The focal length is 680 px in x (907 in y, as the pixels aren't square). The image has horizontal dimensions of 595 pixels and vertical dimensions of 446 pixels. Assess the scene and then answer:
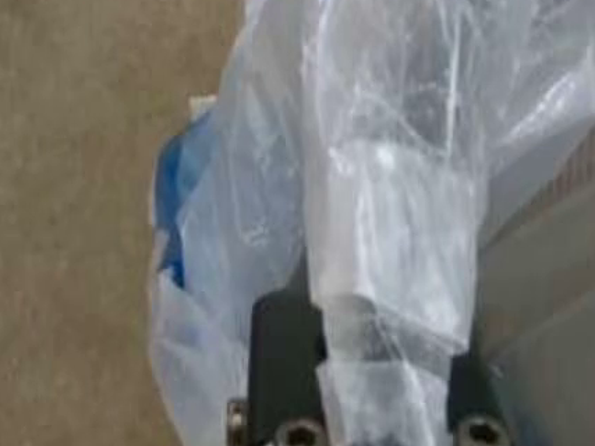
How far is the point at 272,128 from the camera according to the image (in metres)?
0.16

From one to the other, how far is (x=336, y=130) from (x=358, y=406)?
0.04m

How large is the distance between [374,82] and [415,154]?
0.01 meters

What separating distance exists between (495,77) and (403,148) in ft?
0.07

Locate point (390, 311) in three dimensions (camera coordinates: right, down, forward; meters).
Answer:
(0.015, 0.011, 0.108)

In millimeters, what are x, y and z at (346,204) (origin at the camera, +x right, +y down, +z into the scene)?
(8, -2, 113)

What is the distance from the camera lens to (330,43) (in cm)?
12.1

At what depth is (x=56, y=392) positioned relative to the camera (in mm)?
430

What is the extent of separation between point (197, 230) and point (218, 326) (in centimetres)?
2.2

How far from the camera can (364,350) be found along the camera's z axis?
0.11m

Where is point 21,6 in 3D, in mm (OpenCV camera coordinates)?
(-223, -131, 553)

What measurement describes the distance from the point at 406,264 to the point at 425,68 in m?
0.03

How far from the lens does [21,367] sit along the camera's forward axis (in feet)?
1.43

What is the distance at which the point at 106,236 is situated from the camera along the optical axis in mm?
476

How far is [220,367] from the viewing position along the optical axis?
17.2 centimetres

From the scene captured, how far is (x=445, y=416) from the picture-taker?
0.348 ft

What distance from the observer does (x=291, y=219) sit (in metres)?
0.16

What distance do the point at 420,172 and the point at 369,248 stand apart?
0.54 inches
